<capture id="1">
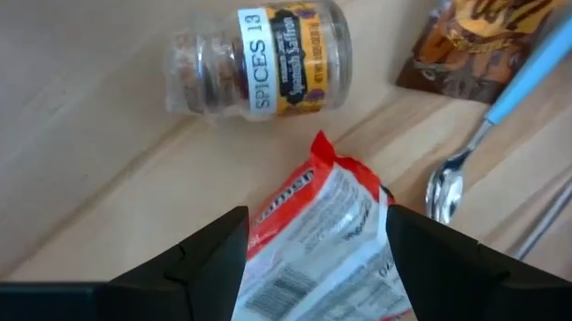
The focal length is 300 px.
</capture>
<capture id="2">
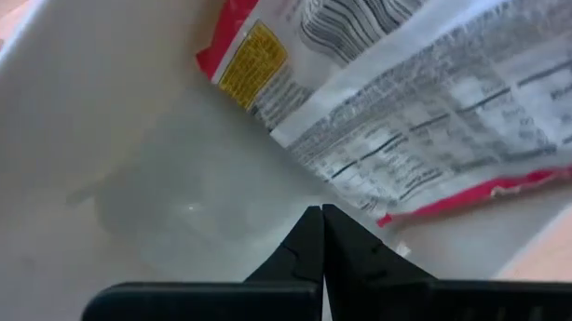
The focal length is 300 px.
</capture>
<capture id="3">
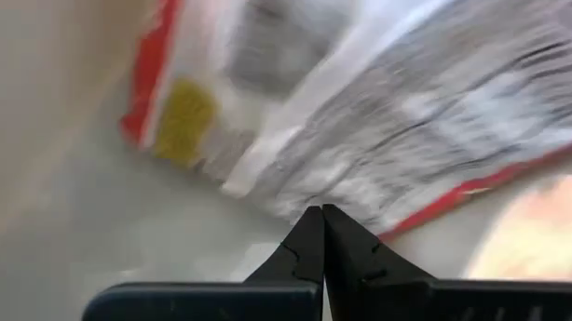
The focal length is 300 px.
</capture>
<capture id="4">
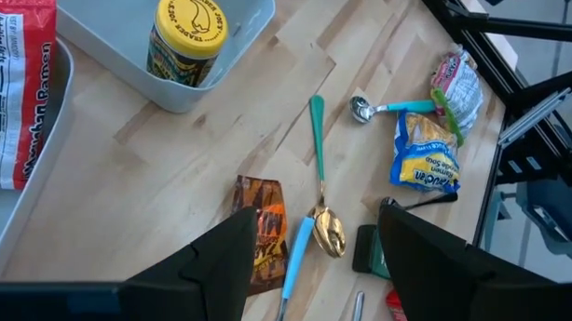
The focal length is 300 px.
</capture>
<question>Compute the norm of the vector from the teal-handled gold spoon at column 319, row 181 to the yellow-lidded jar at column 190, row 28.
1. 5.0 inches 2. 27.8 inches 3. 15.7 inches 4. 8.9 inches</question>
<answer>4</answer>
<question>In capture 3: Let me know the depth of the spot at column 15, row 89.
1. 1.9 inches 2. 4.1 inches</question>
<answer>2</answer>
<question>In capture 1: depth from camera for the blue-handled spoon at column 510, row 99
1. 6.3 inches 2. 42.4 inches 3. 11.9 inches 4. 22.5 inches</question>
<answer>1</answer>
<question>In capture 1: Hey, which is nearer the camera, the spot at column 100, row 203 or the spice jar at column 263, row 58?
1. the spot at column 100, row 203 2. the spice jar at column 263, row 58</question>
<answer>2</answer>
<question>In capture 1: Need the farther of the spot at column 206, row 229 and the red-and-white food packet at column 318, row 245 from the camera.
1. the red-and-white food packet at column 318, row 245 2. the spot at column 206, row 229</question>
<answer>1</answer>
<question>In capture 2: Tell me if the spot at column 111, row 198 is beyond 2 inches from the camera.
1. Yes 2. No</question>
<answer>1</answer>
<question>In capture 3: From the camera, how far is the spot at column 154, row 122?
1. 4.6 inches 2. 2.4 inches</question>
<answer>1</answer>
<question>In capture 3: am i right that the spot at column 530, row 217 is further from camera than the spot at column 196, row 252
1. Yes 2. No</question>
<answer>1</answer>
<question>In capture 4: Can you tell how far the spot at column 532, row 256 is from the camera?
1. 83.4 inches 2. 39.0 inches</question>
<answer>1</answer>
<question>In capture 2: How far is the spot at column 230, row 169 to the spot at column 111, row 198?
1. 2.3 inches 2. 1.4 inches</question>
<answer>1</answer>
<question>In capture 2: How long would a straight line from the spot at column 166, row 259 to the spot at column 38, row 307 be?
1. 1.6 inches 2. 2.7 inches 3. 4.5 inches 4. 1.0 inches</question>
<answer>2</answer>
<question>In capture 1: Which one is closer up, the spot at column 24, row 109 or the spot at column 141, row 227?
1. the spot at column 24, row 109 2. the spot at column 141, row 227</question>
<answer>1</answer>
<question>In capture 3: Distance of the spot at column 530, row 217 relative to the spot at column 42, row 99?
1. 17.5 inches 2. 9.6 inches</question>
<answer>2</answer>
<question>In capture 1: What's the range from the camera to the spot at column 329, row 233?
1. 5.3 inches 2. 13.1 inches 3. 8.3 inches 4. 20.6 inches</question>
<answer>1</answer>
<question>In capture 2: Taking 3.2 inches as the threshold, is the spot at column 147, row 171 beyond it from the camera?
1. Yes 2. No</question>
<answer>1</answer>
